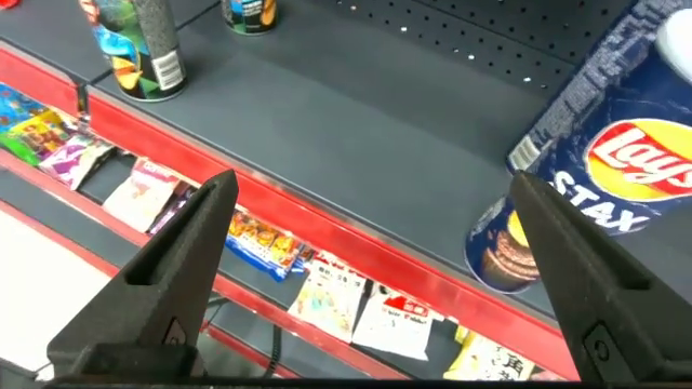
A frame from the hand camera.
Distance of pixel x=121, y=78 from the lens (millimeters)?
334 mm

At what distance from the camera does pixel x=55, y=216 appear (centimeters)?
111.4 cm

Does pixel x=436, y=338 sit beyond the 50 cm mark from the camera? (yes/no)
Yes

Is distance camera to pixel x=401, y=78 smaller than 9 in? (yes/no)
No

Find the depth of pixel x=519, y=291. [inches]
11.4 in

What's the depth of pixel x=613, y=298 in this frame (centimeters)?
7.7 cm

